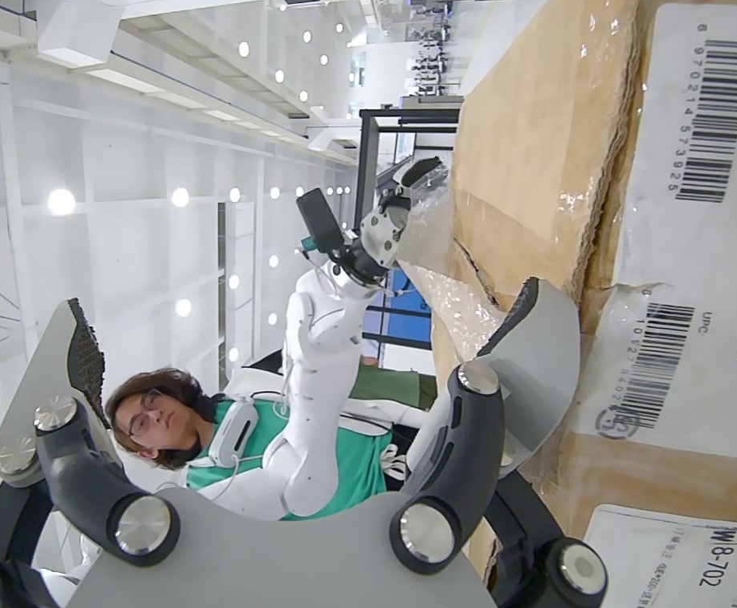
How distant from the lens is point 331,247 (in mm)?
403

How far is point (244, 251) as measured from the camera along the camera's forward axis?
17.558ft

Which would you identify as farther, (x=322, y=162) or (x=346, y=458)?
(x=322, y=162)

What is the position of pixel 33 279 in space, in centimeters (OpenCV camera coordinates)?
(-298.2, -18.2, 294.5)

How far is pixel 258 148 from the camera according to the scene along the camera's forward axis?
5.411 metres

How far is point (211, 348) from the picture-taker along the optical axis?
5.034 metres

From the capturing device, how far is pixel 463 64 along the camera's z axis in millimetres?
4977

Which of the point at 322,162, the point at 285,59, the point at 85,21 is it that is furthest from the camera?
the point at 322,162

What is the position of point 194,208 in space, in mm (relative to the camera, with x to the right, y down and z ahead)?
(-2233, -1167, 4500)

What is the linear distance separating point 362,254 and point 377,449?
583mm

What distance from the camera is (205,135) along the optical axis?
14.791ft

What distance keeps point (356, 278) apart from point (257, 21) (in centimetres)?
542.3

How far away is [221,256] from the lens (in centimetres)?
500.8

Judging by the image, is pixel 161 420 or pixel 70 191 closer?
pixel 161 420

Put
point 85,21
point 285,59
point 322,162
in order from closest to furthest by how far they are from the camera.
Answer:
point 85,21 < point 285,59 < point 322,162

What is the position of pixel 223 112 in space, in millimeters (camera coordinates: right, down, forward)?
(-1763, -2279, 4236)

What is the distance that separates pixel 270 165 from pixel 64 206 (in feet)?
10.279

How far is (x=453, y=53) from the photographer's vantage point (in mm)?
4954

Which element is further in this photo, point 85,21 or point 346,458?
point 85,21

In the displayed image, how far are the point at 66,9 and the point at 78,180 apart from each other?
57.96 inches

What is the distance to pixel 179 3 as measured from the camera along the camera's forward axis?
9.868ft

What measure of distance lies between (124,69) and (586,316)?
4.317 m

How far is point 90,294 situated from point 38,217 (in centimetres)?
87.9
